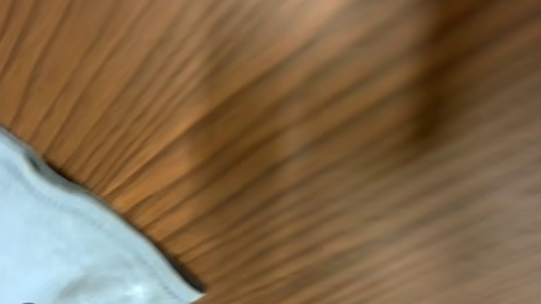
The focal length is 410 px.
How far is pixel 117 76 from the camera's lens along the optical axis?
0.454 feet

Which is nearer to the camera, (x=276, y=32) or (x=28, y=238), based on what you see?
(x=276, y=32)

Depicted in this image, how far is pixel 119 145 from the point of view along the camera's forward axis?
150mm

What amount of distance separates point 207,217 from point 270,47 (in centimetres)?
6.8

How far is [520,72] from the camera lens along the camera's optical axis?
110 mm

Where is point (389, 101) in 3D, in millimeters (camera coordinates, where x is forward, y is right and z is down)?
(120, 33, -14)

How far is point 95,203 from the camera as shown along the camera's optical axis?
6.48 inches

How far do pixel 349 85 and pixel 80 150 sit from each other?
0.104 metres

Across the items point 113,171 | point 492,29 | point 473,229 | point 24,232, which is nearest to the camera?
point 492,29

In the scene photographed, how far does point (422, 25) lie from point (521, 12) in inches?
0.86

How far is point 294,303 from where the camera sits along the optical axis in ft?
0.525

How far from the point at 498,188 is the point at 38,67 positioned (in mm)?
157

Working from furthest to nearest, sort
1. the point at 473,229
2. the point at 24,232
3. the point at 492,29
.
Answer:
the point at 24,232 > the point at 473,229 > the point at 492,29

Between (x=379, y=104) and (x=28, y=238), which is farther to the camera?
(x=28, y=238)

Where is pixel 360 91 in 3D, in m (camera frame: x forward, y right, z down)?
(0.121, 0.025, -0.017)

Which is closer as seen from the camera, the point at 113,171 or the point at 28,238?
the point at 113,171

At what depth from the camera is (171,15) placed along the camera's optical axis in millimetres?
125

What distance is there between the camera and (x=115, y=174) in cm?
15.6

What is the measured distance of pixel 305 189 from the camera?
0.453 feet

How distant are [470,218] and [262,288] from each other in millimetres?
79

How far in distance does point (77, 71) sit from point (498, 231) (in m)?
0.147

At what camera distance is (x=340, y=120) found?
0.413 feet

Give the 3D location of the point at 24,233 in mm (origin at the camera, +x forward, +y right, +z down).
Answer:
(183, -116, 39)
